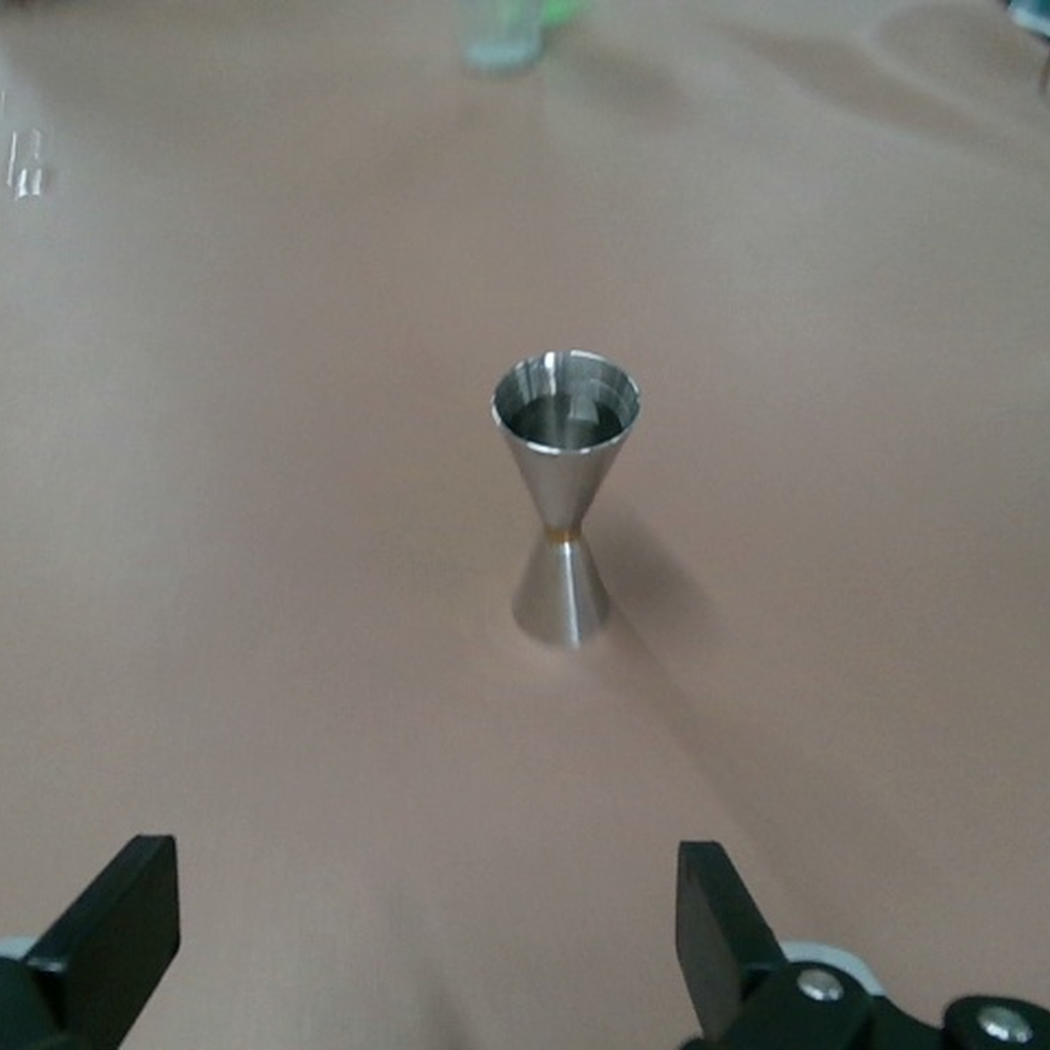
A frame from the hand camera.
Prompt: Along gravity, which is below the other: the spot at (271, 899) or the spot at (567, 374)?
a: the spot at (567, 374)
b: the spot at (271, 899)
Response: b

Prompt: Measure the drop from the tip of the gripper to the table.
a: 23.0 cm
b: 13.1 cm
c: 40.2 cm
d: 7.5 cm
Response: b

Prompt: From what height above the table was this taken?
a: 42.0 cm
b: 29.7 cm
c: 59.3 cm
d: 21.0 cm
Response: b

